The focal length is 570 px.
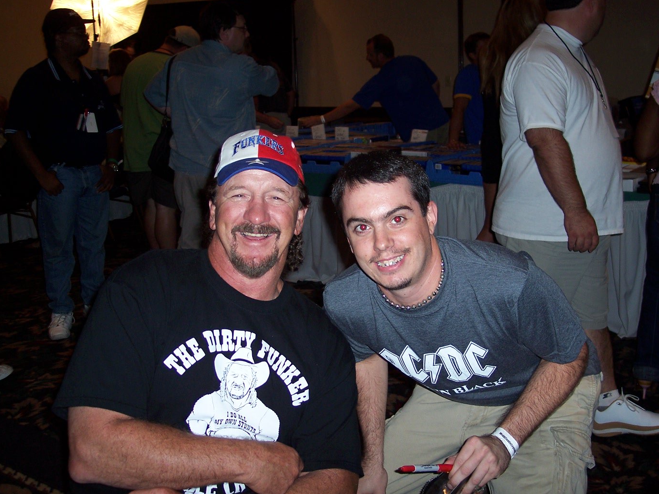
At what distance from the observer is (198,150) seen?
3392 millimetres

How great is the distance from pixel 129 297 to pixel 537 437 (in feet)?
3.89

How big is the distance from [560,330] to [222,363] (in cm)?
86

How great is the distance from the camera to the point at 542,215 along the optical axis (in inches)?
88.1

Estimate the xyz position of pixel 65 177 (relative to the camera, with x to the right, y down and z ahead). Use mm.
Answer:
(-1586, -419, 3429)

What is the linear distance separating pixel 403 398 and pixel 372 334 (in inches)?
55.9

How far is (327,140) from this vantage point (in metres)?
5.11

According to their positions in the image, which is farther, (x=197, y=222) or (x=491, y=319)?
(x=197, y=222)

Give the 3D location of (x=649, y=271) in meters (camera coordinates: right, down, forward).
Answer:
(1.53, 0.12, 2.71)

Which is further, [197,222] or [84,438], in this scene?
[197,222]

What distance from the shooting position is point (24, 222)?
613 cm

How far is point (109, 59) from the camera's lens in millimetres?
6430

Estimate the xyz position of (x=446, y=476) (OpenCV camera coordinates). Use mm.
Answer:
(293, 576, 1426)

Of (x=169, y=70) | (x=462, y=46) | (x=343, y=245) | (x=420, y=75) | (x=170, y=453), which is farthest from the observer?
(x=462, y=46)

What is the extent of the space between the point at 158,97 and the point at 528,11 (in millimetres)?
2218

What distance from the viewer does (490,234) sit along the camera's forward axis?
3.35 m

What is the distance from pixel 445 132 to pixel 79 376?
191 inches

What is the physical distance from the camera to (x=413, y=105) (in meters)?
5.29

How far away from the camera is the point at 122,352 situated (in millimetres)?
1264

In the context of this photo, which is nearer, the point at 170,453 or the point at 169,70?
the point at 170,453

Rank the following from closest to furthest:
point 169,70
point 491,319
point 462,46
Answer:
point 491,319 < point 169,70 < point 462,46

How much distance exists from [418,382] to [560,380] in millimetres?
532

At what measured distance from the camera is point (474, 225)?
3.72m
